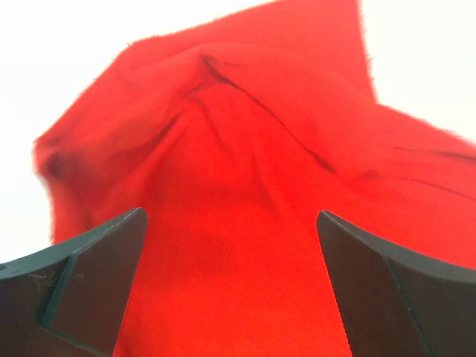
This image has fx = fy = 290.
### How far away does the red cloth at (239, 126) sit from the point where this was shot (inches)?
Close to 9.2 in.

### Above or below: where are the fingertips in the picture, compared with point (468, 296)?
In the picture, the fingertips are above point (468, 296).

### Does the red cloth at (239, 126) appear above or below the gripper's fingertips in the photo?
The red cloth at (239, 126) appears above the gripper's fingertips in the photo.

